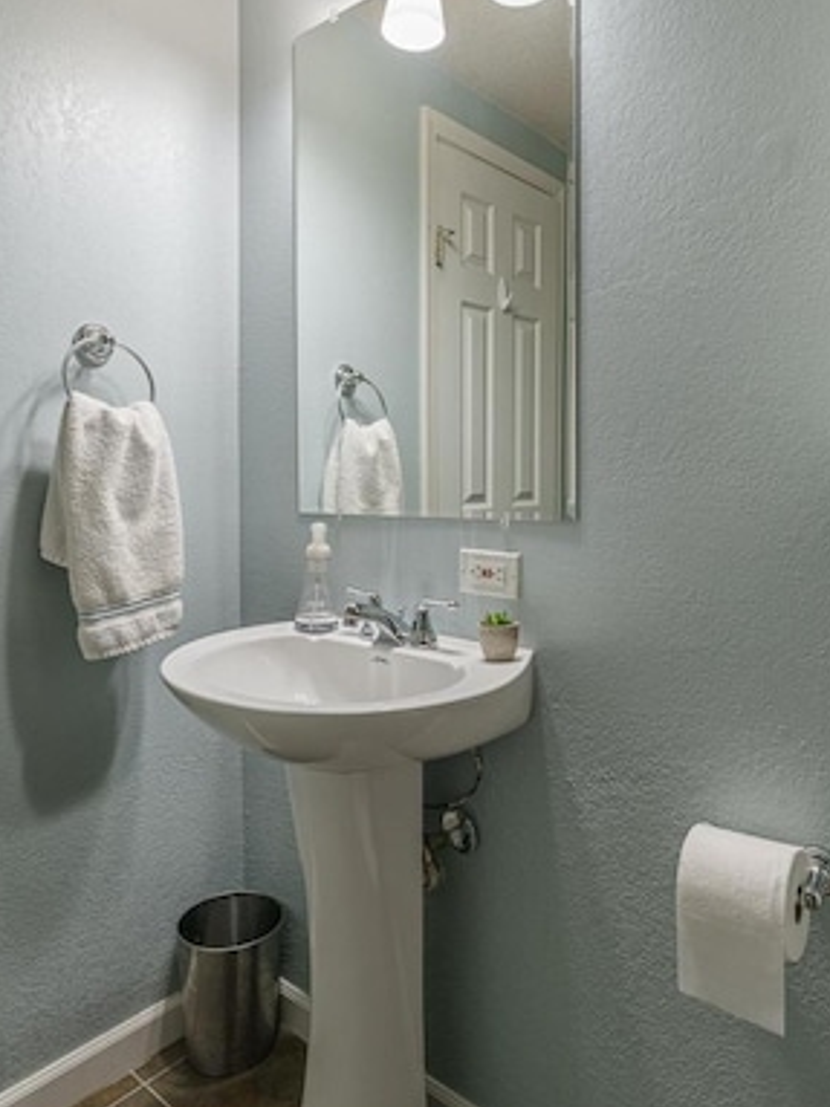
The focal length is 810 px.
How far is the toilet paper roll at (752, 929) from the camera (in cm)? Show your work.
Opposite edges: (748, 834), (749, 1024)
Actual size ≈ 21.7 cm
Size in pixels = √((749 − 748)² + (1024 − 834)²) = 190 px
Distance = focal length × actual size ÷ size in pixels = 810 × 21.7 ÷ 190 = 92.5 cm
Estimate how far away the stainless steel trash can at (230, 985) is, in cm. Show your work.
Opposite edges: (232, 892), (225, 1078)
Actual size ≈ 34.4 cm
Size in pixels = √((232 − 225)² + (1078 − 892)²) = 186 px
Distance = focal length × actual size ÷ size in pixels = 810 × 34.4 ÷ 186 = 149.8 cm
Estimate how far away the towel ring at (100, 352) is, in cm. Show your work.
Opposite edges: (62, 370), (153, 371)
Actual size ≈ 15.6 cm
Size in pixels = √((153 − 62)² + (371 − 370)²) = 91 px
Distance = focal length × actual size ÷ size in pixels = 810 × 15.6 ÷ 91 = 138.9 cm
